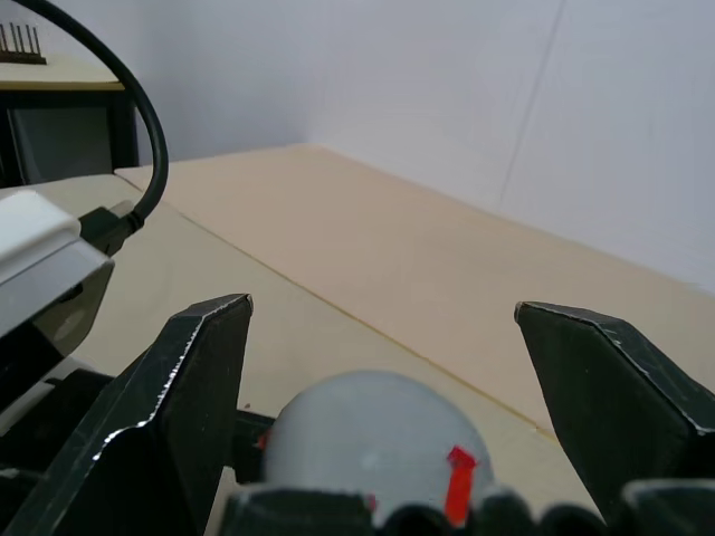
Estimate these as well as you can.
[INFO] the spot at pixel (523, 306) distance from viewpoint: 10.3cm
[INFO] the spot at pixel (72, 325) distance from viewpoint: 12.2cm
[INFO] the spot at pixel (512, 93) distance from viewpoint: 62.6cm
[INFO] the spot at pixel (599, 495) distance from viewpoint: 7.3cm
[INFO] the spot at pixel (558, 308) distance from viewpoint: 9.0cm
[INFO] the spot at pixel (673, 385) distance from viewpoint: 6.2cm
